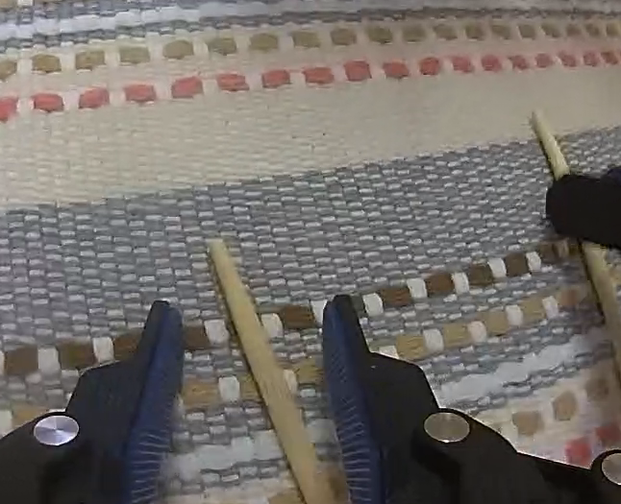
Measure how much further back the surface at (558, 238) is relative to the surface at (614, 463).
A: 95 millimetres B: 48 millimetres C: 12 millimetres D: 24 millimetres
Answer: A: 95 millimetres
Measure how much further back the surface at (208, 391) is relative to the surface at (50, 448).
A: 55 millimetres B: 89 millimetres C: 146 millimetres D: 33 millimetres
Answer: A: 55 millimetres
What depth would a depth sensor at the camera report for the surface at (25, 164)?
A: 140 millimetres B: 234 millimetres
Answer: A: 140 millimetres
